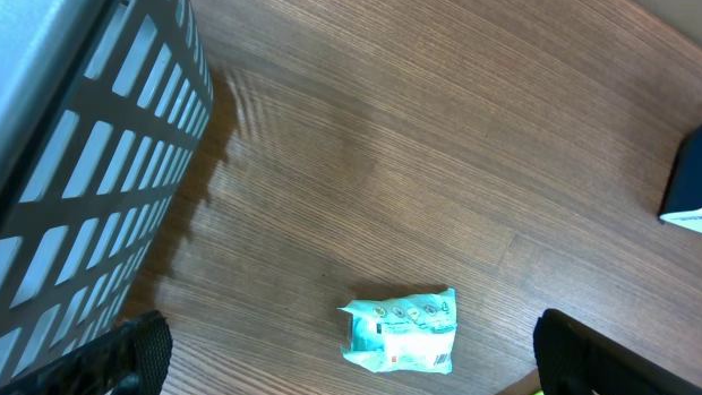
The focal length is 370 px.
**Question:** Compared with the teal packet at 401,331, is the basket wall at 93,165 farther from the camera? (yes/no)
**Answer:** no

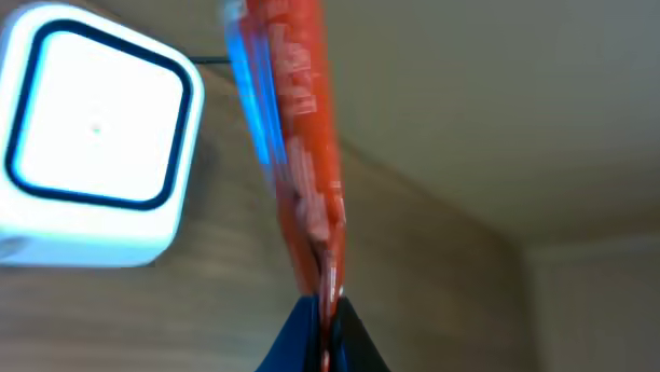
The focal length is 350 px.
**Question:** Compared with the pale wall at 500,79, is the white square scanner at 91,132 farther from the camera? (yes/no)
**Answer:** no

